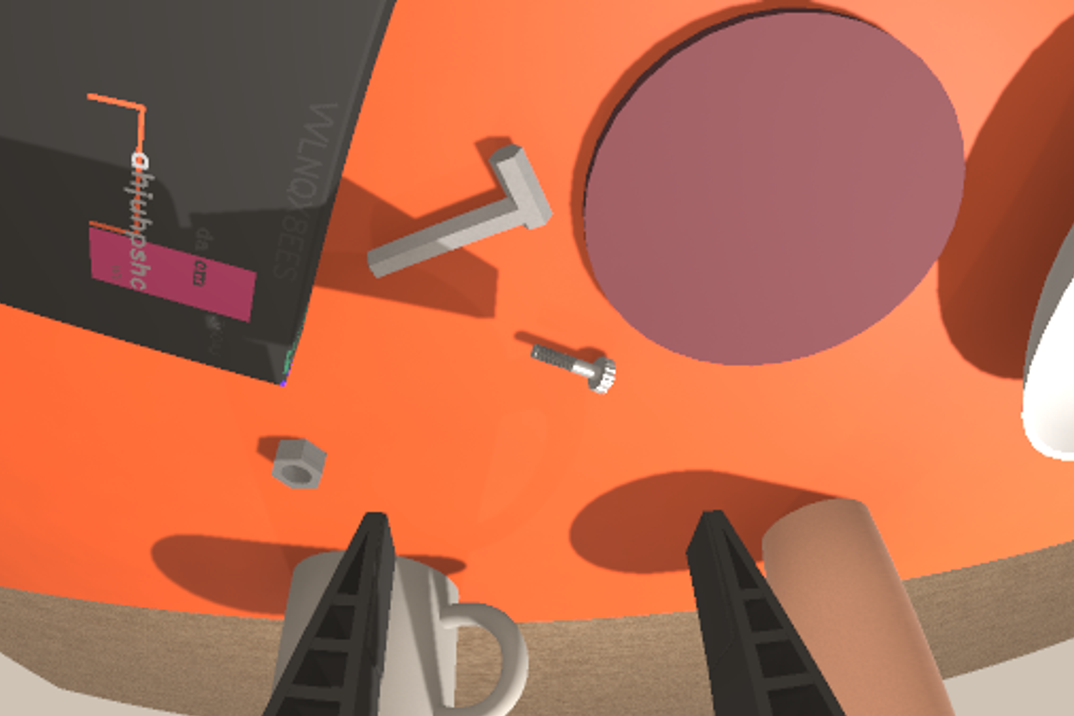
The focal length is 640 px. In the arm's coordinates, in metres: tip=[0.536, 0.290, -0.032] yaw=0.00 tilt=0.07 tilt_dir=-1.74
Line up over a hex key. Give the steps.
Hex key: at (476, 222)
Spot straight below the gripper: (537, 332)
Error right in the image ≈ -0.015 m
Error up in the image ≈ 0.037 m
Image right, in the arm's axes = (cos(yaw), sin(yaw)) = (cos(0.00), sin(0.00)) = (1.000, 0.000)
Image up, in the arm's axes = (-sin(yaw), cos(yaw)) = (0.000, 1.000)
Move = error right × image right + error up × image up = -0.015 × (1.000, 0.000) + 0.037 × (0.000, 1.000) = (-0.015, 0.037) m
New position = tip + move = (0.536, 0.290) + (-0.015, 0.037) = (0.521, 0.327) m
Distance to move = √((-0.015)² + 0.037²) = 0.040 m
Lined up already (within 0.02 m)? 0.040 ≥ 0.02, so no
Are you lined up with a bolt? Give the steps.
Bolt: at (593, 370)
Spot straight below the gripper: (537, 332)
Error right in the image ≈ 0.015 m
Error up in the image ≈ -0.007 m
Image right, in the arm's axes = (cos(yaw), sin(yaw)) = (cos(0.00), sin(0.00)) = (1.000, 0.000)
Image up, in the arm's axes = (-sin(yaw), cos(yaw)) = (0.000, 1.000)
Move = error right × image right + error up × image up = 0.015 × (1.000, 0.000) + (-0.007) × (0.000, 1.000) = (0.015, -0.007) m
New position = tip + move = (0.536, 0.290) + (0.015, -0.007) = (0.551, 0.283) m
Distance to move = √(0.015² + (-0.007)²) = 0.017 m
Lined up (within 0.02 m)? 0.017 < 0.02, so yes
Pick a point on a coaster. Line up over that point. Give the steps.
Coaster: at (773, 188)
Spot straight below the gripper: (537, 332)
Error right in the image ≈ 0.050 m
Error up in the image ≈ 0.048 m
Image right, in the arm's axes = (cos(yaw), sin(yaw)) = (cos(0.00), sin(0.00)) = (1.000, 0.000)
Image up, in the arm's axes = (-sin(yaw), cos(yaw)) = (0.000, 1.000)
Move = error right × image right + error up × image up = 0.050 × (1.000, 0.000) + 0.048 × (0.000, 1.000) = (0.050, 0.048) m
New position = tip + move = (0.536, 0.290) + (0.050, 0.048) = (0.586, 0.338) m
Distance to move = √(0.050² + 0.048²) = 0.069 m
Lined up already (within 0.02 m)? 0.069 ≥ 0.02, so no
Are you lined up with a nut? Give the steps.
Nut: at (304, 457)
Spot straight below the gripper: (537, 332)
Error right in the image ≈ -0.071 m
Error up in the image ≈ -0.047 m
Image right, in the arm's axes = (cos(yaw), sin(yaw)) = (cos(0.00), sin(0.00)) = (1.000, 0.000)
Image up, in the arm's axes = (-sin(yaw), cos(yaw)) = (0.000, 1.000)
Move = error right × image right + error up × image up = -0.071 × (1.000, 0.000) + (-0.047) × (0.000, 1.000) = (-0.071, -0.047) m
New position = tip + move = (0.536, 0.290) + (-0.071, -0.047) = (0.465, 0.243) m
Distance to move = √((-0.071)² + (-0.047)²) = 0.085 m
Lined up (within 0.02 m)? 0.085 ≥ 0.02, so no
